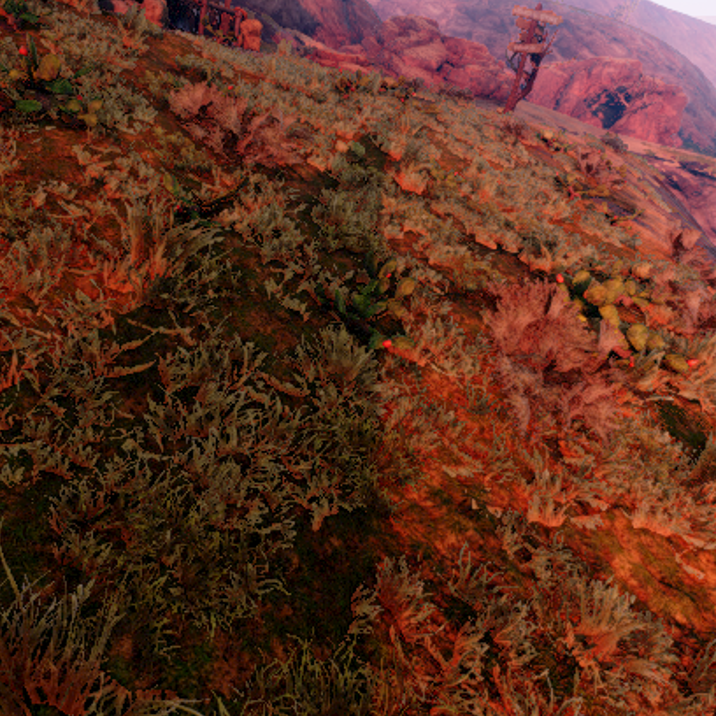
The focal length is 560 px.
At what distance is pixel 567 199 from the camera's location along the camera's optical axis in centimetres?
947

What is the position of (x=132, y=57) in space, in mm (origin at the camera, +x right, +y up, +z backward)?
(-2483, 3316, -5739)

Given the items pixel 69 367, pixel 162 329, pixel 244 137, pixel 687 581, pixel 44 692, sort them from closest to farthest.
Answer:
1. pixel 44 692
2. pixel 69 367
3. pixel 162 329
4. pixel 687 581
5. pixel 244 137

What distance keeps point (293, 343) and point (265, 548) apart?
1353 mm

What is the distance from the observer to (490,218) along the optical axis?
6.31 metres

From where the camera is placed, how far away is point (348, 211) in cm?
467

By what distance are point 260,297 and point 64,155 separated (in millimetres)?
1904

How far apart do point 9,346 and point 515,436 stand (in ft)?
9.12

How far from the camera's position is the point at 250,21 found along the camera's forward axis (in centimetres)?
1726

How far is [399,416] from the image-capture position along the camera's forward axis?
3255 millimetres

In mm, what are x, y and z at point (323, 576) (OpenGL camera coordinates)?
(-139, -853, -2390)

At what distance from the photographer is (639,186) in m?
14.4

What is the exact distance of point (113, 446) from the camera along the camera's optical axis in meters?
2.44

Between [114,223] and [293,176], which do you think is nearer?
[114,223]

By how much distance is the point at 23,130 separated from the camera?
384 cm

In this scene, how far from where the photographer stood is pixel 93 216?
11.7 feet

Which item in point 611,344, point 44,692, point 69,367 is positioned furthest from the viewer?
point 611,344

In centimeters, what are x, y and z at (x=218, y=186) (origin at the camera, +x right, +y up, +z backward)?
(-113, 140, -439)

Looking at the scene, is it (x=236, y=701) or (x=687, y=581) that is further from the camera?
(x=687, y=581)

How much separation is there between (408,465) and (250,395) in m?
0.88

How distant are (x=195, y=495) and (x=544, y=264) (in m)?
4.49

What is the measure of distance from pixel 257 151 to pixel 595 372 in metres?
3.45

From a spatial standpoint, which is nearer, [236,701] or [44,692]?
[44,692]
